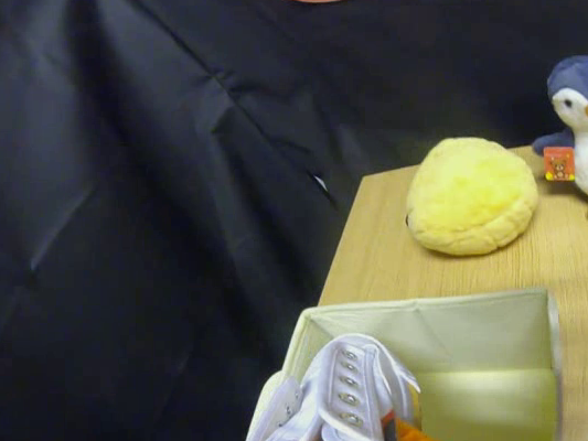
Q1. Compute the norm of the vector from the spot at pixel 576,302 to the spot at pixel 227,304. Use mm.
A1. In the real scene, the spot at pixel 576,302 and the spot at pixel 227,304 are separated by 754 millimetres, point to point.

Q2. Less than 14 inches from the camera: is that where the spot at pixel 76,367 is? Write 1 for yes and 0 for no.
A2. 0

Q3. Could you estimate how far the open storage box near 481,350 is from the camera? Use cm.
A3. The open storage box near 481,350 is at a depth of 24.4 centimetres.

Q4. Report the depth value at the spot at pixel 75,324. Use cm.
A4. The spot at pixel 75,324 is at a depth of 58.4 centimetres.

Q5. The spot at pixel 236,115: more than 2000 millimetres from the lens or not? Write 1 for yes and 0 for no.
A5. 0

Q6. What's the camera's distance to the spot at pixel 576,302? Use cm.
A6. In this image, the depth of the spot at pixel 576,302 is roughly 28.0 centimetres.

